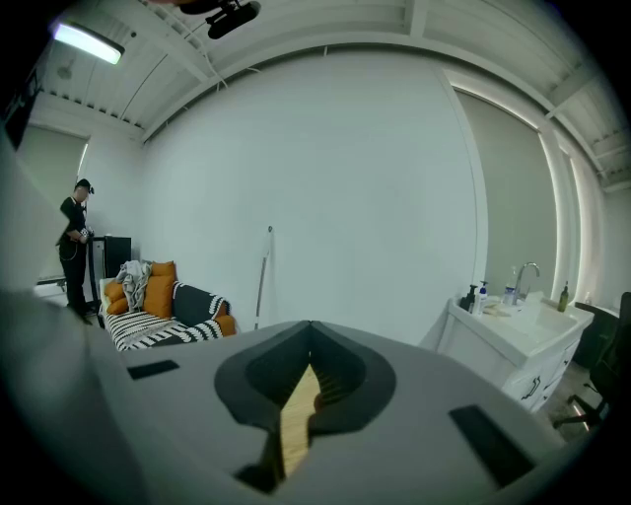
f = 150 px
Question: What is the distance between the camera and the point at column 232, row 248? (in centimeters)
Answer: Close to 86.8 centimeters.

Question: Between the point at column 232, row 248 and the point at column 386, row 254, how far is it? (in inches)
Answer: About 34.9 inches.

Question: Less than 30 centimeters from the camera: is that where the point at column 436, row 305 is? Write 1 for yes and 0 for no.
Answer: 0

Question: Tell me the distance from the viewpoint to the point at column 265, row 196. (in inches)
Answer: Close to 31.5 inches.

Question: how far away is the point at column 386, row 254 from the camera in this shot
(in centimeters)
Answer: Maybe 66.7 centimeters.

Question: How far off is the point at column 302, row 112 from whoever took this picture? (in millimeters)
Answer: The point at column 302, row 112 sits about 726 millimeters away.

